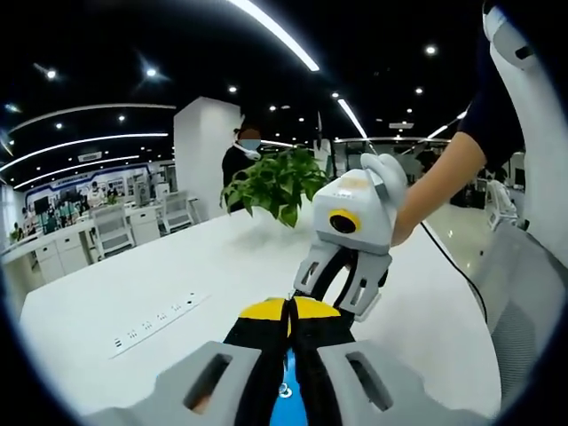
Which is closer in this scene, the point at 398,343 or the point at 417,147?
the point at 398,343

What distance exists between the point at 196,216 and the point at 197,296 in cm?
261.1

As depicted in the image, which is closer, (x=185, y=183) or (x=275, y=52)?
(x=275, y=52)

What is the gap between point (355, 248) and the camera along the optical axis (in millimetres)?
164

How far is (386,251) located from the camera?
5.80 inches

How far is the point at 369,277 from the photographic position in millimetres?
147

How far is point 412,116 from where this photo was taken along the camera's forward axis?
4079mm

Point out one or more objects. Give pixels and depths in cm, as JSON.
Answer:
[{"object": "plant", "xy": [276, 183], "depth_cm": 56.5}]

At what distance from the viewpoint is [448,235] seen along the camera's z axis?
2.180 metres

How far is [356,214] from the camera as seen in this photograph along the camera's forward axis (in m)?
0.133

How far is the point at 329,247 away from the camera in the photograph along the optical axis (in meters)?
0.184

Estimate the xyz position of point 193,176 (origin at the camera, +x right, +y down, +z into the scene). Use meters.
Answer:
(-1.668, -0.652, 2.959)

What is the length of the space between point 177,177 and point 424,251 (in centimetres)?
389.5

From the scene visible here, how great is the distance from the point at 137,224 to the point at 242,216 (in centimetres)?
170.5

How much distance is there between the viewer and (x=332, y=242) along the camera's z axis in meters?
0.182

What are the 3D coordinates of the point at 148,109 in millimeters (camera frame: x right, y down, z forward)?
(-2875, -2140, 2618)

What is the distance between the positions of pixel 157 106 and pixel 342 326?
4.168 m
